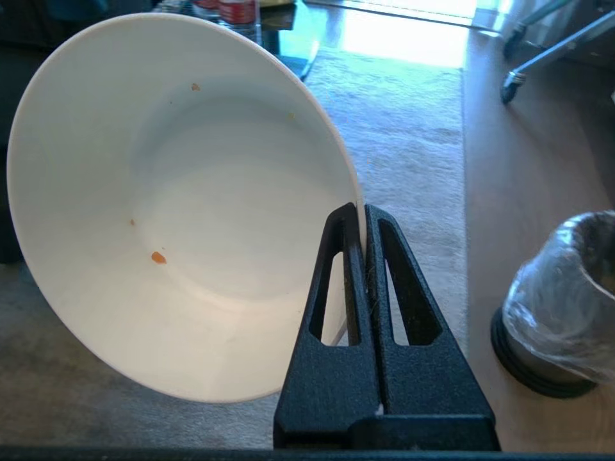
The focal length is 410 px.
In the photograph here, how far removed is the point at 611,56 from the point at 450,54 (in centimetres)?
66.1

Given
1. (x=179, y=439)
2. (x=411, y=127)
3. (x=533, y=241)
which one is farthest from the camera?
(x=411, y=127)

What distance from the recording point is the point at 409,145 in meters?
1.276

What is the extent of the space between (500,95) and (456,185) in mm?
555

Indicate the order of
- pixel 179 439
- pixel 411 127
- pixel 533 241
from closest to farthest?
1. pixel 179 439
2. pixel 533 241
3. pixel 411 127

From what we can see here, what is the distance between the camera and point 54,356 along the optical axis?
0.813 metres

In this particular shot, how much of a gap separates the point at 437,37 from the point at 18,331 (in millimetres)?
1782

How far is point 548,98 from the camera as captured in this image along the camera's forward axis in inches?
57.87

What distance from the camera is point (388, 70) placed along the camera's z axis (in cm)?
155.7

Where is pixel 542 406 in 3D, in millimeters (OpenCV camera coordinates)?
(459, 344, 779)

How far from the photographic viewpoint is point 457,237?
41.08 inches

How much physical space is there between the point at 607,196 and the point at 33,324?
4.898 feet

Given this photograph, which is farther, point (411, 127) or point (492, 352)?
point (411, 127)

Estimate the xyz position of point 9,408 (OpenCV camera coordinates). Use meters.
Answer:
(-0.528, 0.317, 0.751)

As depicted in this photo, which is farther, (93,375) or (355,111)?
(355,111)

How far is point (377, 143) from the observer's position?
1.276 metres

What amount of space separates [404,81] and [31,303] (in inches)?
52.38

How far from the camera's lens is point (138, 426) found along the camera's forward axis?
0.732m

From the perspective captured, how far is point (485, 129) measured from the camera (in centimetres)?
134.6

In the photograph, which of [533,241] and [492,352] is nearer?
[492,352]

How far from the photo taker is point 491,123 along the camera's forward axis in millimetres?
1365

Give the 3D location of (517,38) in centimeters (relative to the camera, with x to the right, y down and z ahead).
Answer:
(87.2, -79.7, 166.7)

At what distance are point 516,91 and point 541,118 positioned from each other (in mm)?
128
